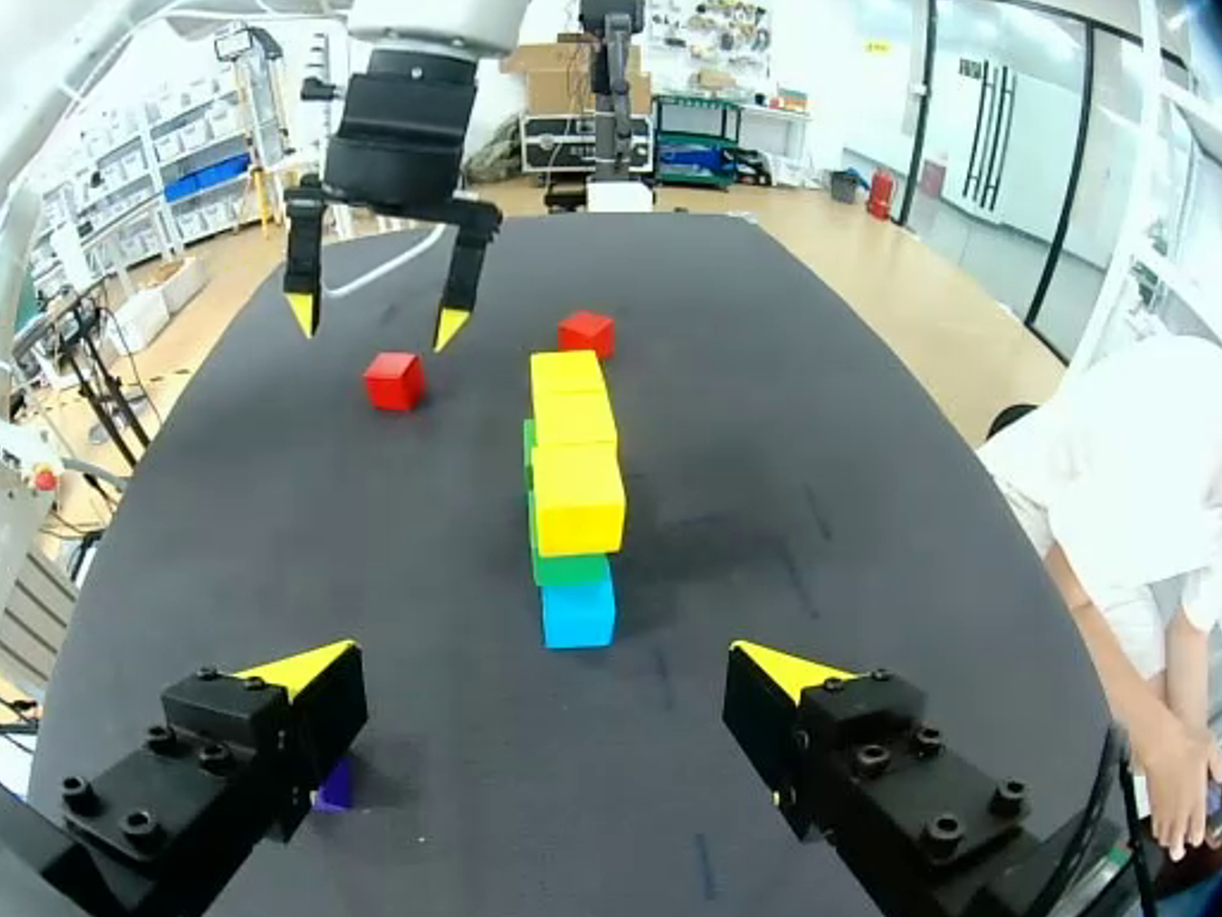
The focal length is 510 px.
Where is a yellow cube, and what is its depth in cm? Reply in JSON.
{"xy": [577, 479], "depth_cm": 17.5}
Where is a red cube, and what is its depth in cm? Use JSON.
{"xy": [582, 334], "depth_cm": 35.6}
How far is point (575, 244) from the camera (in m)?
0.541
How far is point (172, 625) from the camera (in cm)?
21.9
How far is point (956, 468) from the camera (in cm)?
28.8
